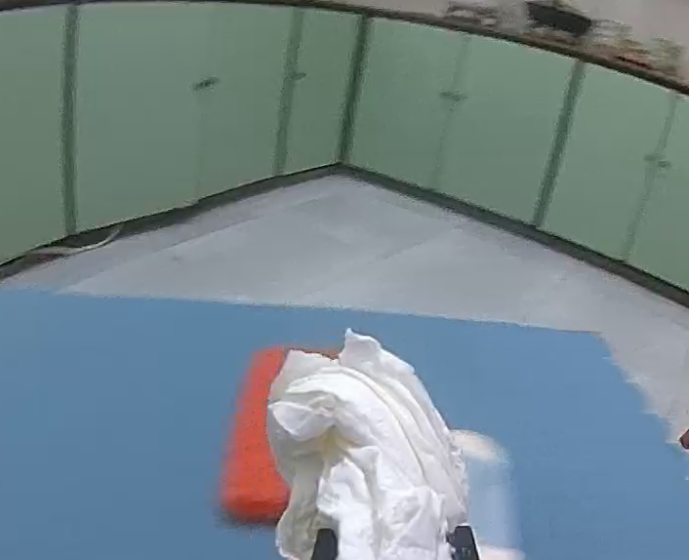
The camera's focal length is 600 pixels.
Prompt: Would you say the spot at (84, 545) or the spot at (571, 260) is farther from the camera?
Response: the spot at (571, 260)

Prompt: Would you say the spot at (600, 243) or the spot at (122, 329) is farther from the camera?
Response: the spot at (600, 243)

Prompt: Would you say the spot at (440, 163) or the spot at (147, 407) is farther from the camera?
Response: the spot at (440, 163)

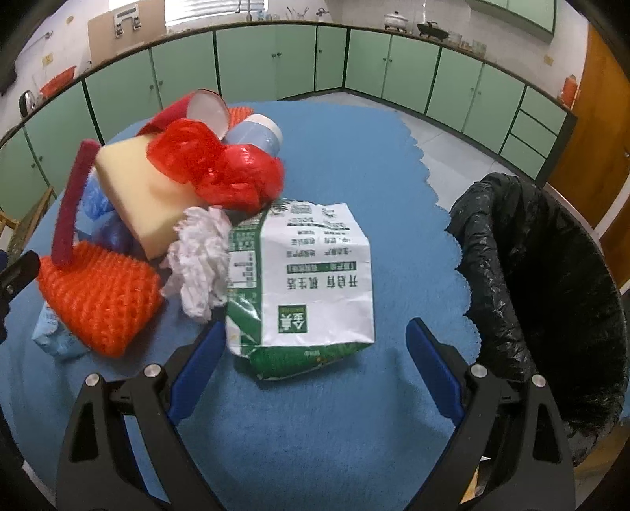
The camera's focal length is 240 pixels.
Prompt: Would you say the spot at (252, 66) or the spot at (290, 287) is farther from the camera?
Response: the spot at (252, 66)

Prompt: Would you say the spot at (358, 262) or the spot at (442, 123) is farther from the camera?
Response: the spot at (442, 123)

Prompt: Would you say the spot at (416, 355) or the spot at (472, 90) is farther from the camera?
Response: the spot at (472, 90)

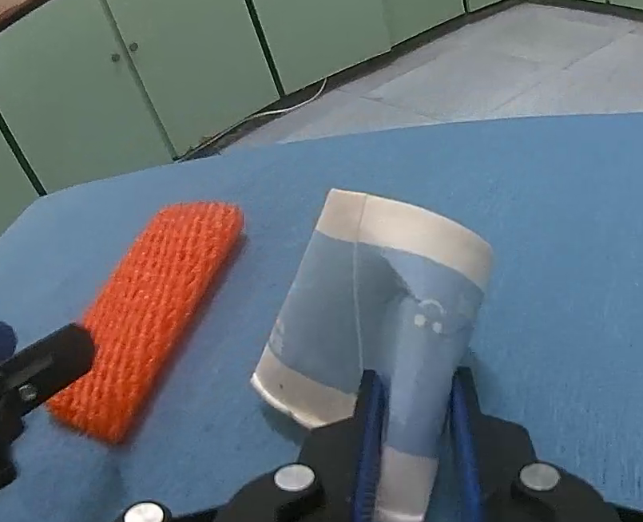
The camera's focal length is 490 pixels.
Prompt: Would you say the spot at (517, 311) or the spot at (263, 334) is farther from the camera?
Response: the spot at (263, 334)

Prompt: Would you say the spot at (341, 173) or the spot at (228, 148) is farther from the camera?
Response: the spot at (228, 148)

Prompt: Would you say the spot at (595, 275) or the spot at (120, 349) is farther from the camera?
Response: the spot at (120, 349)

